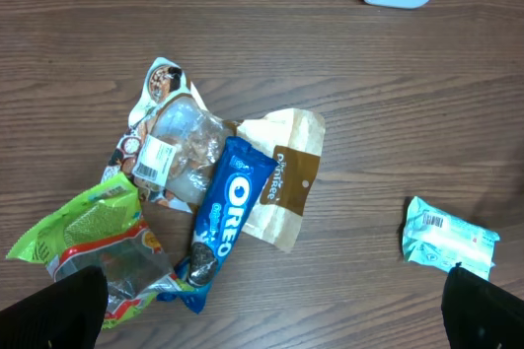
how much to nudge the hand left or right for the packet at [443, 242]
Right by 208 millimetres.
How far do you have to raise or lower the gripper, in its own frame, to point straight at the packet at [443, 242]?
Down by 172 millimetres.
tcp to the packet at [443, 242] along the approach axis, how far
238 millimetres.
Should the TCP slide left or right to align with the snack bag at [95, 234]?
Left.
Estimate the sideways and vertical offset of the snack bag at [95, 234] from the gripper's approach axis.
Left by 170 millimetres and down by 117 millimetres.
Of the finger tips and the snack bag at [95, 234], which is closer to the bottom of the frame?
The finger tips.
